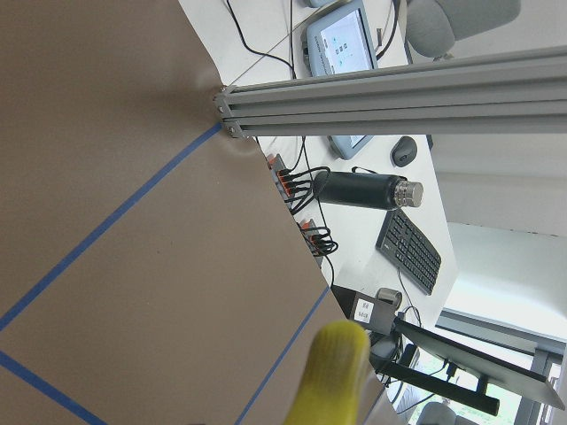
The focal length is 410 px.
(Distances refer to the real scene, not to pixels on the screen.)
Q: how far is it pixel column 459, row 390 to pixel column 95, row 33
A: 107.8 cm
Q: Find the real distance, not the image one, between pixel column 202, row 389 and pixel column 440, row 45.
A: 164.3 cm
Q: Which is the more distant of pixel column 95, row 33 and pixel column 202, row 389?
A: Pixel column 202, row 389
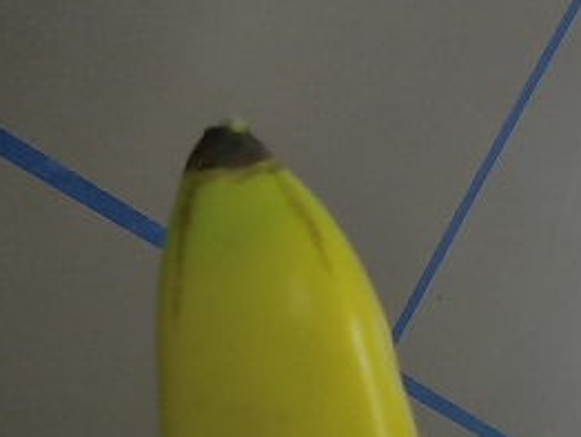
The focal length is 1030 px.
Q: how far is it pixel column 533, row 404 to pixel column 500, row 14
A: 30.7 cm
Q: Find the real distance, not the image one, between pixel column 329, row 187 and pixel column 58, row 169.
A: 16.5 cm
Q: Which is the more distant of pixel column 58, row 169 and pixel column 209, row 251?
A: Pixel column 58, row 169
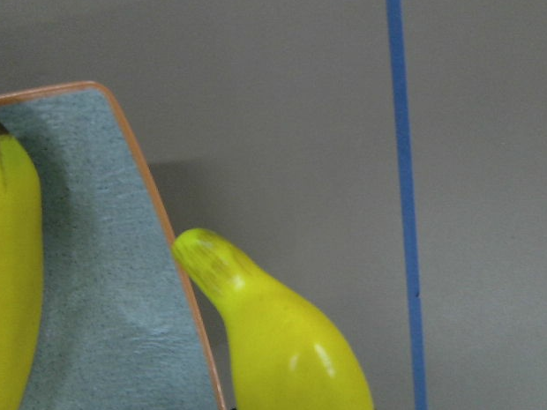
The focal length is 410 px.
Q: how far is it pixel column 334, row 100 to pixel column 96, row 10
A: 14.9 cm
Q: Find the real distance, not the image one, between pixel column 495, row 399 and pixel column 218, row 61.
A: 33.4 cm
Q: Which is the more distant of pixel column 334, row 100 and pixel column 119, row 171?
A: Pixel column 334, row 100
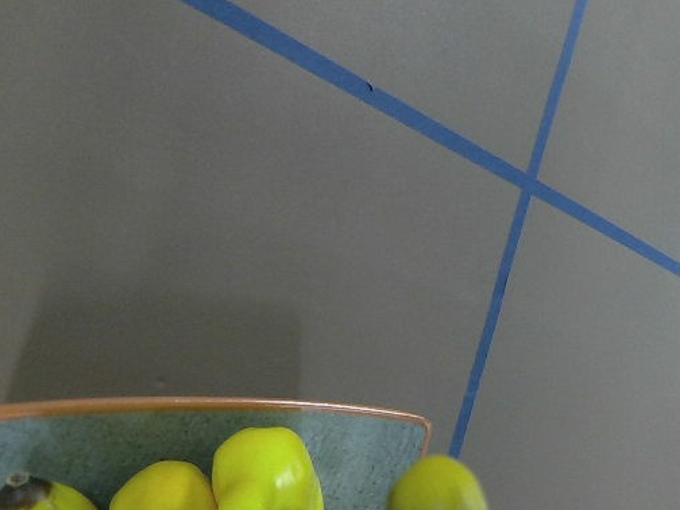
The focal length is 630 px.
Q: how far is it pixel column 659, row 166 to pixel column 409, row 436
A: 33.0 cm
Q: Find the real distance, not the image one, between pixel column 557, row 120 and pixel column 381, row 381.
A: 20.6 cm
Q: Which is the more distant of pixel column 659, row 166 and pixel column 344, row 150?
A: Pixel column 659, row 166
